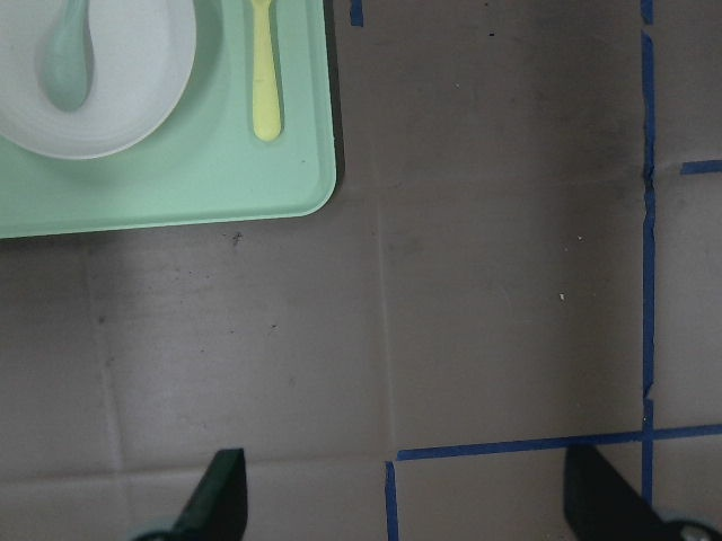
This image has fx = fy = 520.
<question>What movement along the gripper's own three axes takes its tips to the plate at <143, 38>?</question>
<answer>189 millimeters left, 216 millimeters up and 276 millimeters forward from the fingertips.</answer>
